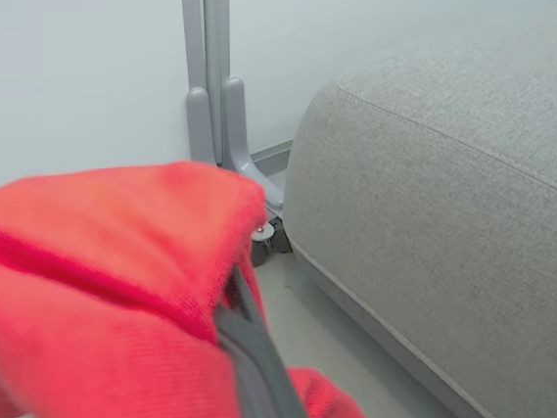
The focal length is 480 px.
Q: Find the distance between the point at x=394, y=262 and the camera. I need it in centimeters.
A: Close to 50.4 centimeters.
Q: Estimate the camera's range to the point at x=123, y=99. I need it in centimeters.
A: It's about 68.9 centimeters away.
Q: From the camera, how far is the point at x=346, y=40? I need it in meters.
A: It's about 0.915 meters away.
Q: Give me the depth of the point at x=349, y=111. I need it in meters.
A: 0.532 meters or so.
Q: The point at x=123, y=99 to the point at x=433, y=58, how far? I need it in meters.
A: Roughly 0.409 meters.
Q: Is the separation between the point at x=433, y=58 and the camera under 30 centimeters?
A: No.
